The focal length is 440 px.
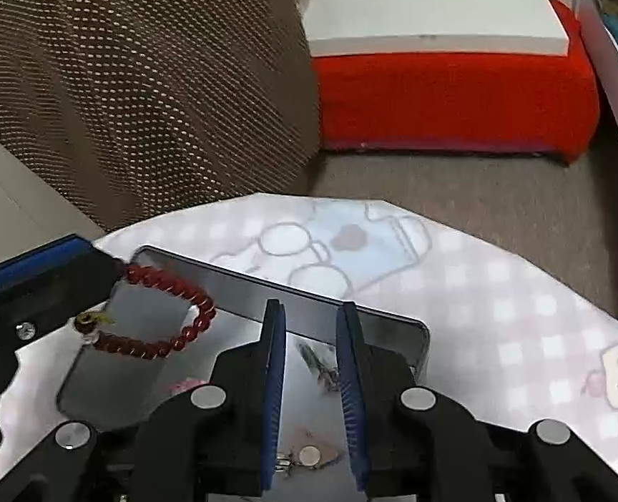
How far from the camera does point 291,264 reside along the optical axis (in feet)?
0.865

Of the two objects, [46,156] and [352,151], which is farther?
[352,151]

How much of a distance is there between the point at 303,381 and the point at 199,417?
153mm

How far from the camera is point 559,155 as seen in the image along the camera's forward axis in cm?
105.5

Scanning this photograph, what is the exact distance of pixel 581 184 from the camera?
100.0cm

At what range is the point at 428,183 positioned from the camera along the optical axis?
1108 millimetres

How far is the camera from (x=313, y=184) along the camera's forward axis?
118.7 centimetres

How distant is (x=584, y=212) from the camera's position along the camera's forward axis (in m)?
0.959

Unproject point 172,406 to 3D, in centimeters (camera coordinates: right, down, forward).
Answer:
(-2.5, 3.0, 7.7)

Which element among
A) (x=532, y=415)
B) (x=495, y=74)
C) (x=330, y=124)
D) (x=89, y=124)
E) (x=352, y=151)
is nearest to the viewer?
(x=532, y=415)

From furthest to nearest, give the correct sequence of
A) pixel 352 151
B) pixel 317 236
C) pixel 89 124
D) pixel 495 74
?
pixel 352 151 → pixel 495 74 → pixel 89 124 → pixel 317 236

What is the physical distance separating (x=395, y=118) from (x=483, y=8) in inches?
13.90

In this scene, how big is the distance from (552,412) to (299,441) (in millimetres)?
126

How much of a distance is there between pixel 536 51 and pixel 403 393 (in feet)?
3.231

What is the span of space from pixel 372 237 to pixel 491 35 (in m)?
0.799

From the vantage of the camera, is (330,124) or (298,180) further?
(330,124)

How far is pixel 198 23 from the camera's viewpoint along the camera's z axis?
22.70 inches

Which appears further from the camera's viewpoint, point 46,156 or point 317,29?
point 317,29

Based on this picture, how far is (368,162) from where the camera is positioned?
1181mm

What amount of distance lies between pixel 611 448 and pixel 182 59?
0.622m

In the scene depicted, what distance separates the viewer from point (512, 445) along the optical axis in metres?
0.073

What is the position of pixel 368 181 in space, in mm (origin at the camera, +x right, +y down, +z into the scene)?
(156, -183, 1152)

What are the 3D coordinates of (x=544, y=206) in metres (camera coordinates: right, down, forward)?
(0.594, -0.100, 0.998)
